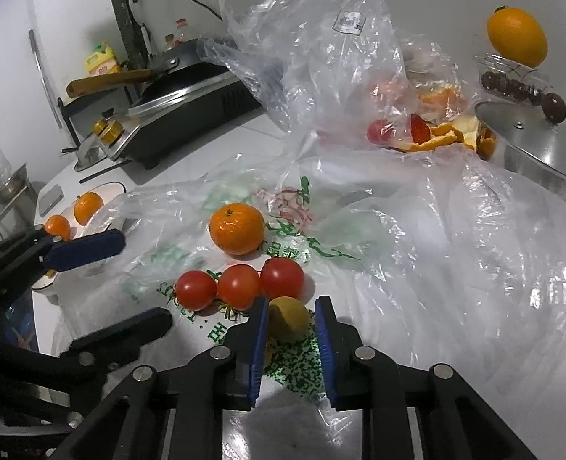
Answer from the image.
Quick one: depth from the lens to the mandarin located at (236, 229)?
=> The camera is 177 mm from the mandarin located at (236, 229).
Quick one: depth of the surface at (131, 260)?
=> The camera is 205 mm from the surface at (131, 260).
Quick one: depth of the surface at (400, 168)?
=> The camera is 111 mm from the surface at (400, 168).
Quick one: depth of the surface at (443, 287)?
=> The camera is 90 mm from the surface at (443, 287).
